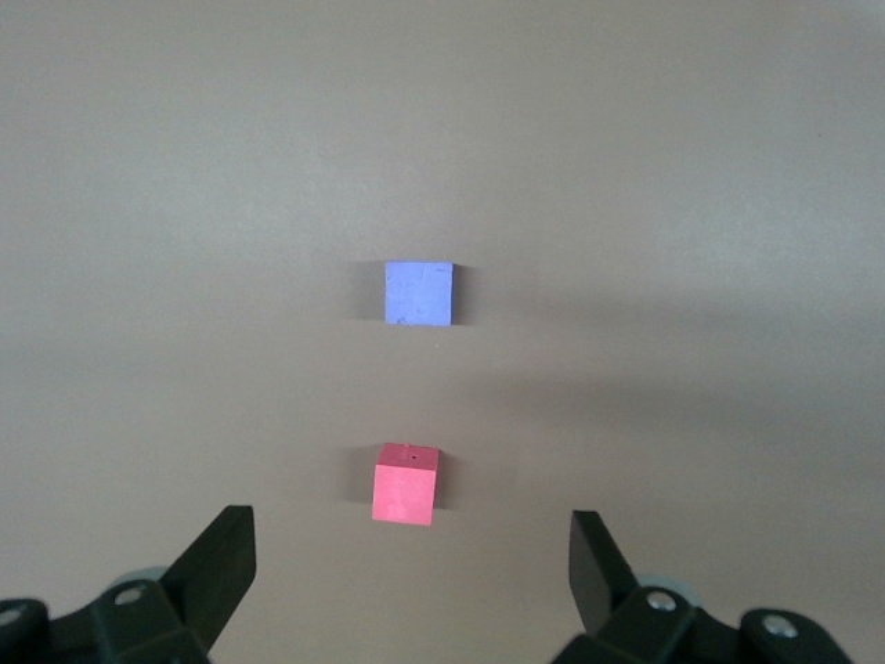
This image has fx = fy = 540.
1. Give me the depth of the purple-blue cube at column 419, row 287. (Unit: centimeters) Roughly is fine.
Its depth is about 50 centimeters.
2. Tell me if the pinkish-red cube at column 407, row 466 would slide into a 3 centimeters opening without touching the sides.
no
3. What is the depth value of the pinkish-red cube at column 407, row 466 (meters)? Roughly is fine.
Roughly 0.53 meters.
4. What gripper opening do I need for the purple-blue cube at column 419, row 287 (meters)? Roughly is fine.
It's about 0.06 meters across.
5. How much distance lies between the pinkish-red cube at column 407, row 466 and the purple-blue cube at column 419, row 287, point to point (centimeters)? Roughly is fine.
I get 18 centimeters.
